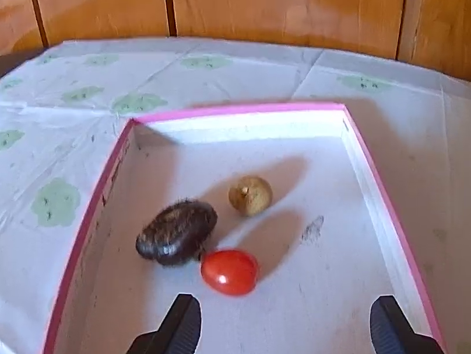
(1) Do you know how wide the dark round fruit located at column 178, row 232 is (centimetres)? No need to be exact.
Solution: 4 cm
